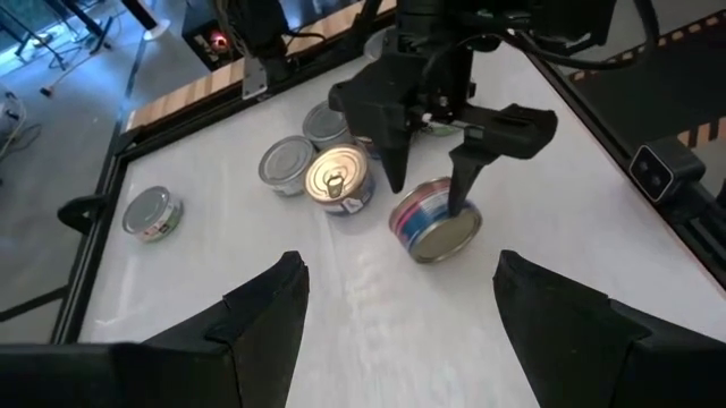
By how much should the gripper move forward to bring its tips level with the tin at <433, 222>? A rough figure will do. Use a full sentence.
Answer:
Ignoring sideways offset, the tin at <433, 222> is ahead of the fingertips along the gripper's pointing direction by 0.21 metres.
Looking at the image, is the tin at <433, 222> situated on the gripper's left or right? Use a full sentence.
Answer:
In the photo, the tin at <433, 222> is found to the right of the gripper.
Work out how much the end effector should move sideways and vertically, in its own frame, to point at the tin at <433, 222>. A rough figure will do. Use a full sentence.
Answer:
To line the gripper up with the tin at <433, 222> in its own frame, it should move 0.05 metres right and 0.07 metres down.
